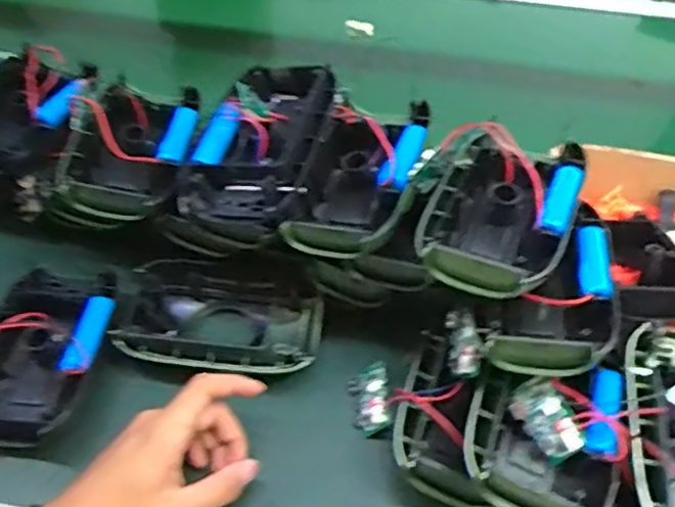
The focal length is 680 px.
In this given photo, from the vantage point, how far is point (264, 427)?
1.771 ft

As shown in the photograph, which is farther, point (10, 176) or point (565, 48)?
point (565, 48)

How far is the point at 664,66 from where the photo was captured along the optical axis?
44.10 inches

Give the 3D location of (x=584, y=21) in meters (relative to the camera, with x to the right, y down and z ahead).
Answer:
(0.412, -0.386, 1.138)

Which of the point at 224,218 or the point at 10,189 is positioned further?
the point at 10,189

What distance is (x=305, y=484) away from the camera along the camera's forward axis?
508mm

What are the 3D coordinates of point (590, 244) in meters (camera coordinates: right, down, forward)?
(0.185, -0.006, 0.500)

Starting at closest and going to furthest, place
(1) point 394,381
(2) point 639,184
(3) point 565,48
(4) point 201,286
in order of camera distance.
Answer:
(1) point 394,381 → (4) point 201,286 → (2) point 639,184 → (3) point 565,48

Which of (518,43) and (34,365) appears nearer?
(34,365)

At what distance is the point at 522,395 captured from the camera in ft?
1.539

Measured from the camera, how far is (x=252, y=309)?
0.596 metres

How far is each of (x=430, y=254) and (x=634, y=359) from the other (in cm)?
17.5

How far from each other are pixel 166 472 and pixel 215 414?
0.056m

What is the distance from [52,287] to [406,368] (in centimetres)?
30.5

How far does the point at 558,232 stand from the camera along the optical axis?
469 mm

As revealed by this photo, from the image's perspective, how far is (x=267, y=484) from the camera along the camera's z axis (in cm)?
50.6

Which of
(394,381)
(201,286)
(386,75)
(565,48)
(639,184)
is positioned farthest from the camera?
(565,48)

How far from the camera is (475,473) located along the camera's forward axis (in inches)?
17.04

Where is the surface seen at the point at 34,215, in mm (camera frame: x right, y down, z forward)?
(-294, -37, 662)

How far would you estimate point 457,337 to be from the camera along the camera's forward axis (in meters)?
0.523

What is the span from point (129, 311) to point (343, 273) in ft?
0.576

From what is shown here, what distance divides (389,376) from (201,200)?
198mm

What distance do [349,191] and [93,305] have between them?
22.6cm
